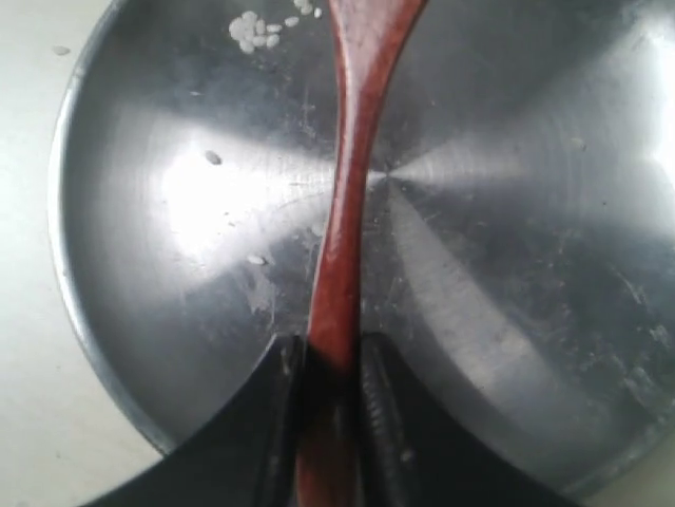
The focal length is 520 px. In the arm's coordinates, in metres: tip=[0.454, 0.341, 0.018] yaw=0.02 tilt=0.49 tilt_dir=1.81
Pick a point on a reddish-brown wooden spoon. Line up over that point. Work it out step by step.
Reddish-brown wooden spoon: at (371, 29)
Where the gripper would land: (333, 370)
Gap right in the picture ≈ 0.008 m
Gap up in the picture ≈ 0.071 m
Picture right, in the arm's axes = (cos(yaw), sin(yaw)) = (cos(0.02), sin(0.02)) = (1.000, 0.020)
Picture up, in the arm's axes = (-sin(yaw), cos(yaw)) = (-0.020, 1.000)
Move = gap right × picture right + gap up × picture up = 0.008 × (1.000, 0.020) + 0.071 × (-0.020, 1.000) = (0.007, 0.071) m
Goal = tip + move = (0.454, 0.341) + (0.007, 0.071) = (0.461, 0.412) m
Distance to move = √(0.007² + 0.071²) = 0.071 m
Lined up already (within 0.02 m)? 0.071 ≥ 0.02, so no
